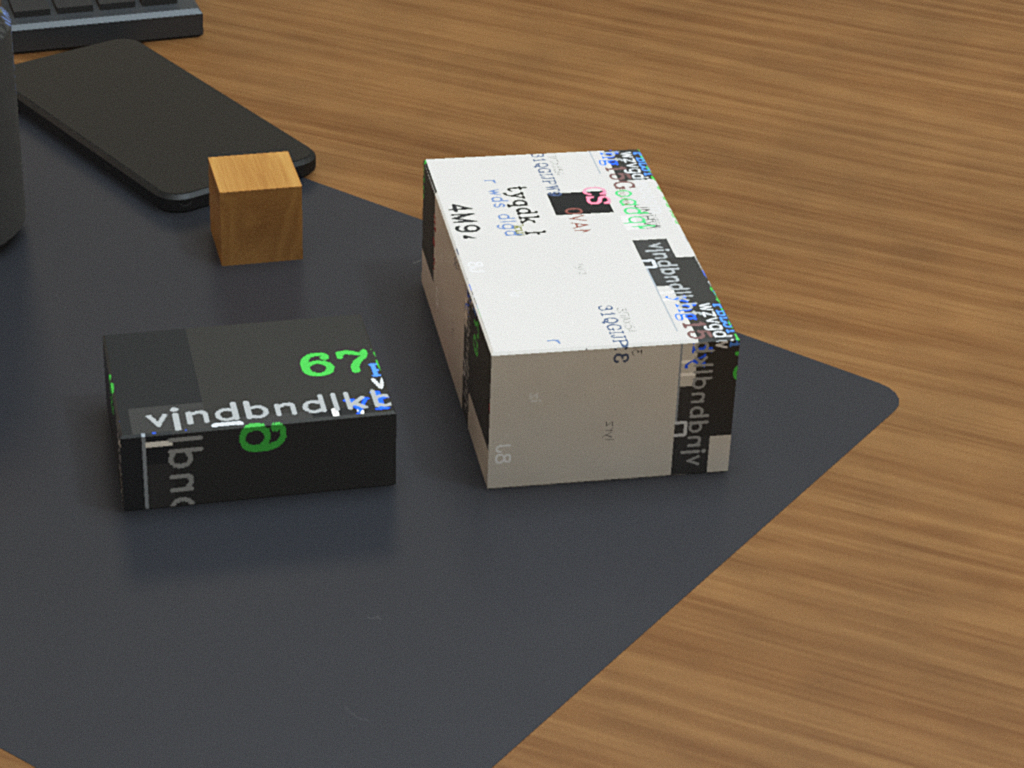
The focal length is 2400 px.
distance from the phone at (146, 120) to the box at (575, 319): 0.293 meters
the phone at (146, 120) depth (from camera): 0.989 meters
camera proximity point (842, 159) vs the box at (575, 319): the box at (575, 319)
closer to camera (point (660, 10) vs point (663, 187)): point (663, 187)
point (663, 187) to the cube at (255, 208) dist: 0.176 meters
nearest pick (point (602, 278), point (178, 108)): point (602, 278)
